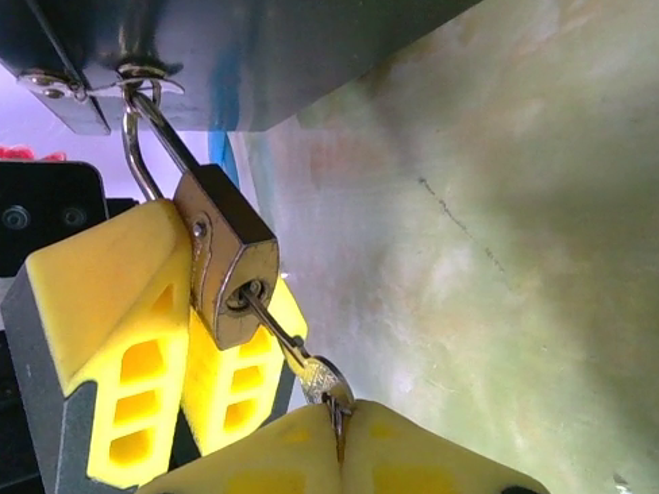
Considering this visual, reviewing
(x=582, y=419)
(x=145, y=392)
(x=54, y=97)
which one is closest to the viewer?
(x=582, y=419)

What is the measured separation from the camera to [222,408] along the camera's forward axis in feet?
0.424

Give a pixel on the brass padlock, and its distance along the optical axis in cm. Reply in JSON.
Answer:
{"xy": [224, 258], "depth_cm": 9.7}

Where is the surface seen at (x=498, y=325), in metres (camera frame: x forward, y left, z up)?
(0.111, -0.035, -0.016)

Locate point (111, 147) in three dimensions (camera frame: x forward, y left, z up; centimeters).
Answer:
(68.8, 28.8, 13.2)

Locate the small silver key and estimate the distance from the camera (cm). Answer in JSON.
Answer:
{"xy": [300, 362], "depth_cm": 10.2}

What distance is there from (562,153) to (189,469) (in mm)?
76

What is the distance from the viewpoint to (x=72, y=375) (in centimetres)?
9.9

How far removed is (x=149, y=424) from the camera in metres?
0.115

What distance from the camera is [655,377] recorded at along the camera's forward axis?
0.076 meters

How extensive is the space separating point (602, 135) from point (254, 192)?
286 millimetres

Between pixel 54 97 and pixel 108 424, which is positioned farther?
pixel 54 97

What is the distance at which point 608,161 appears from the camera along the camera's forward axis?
3.12 inches

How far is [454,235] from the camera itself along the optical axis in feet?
0.404

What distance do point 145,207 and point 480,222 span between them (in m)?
0.071

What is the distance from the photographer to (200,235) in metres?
0.103

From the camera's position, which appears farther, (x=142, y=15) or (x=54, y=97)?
(x=54, y=97)

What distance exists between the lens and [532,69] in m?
0.092

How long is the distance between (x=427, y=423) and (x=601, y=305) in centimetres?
7.7
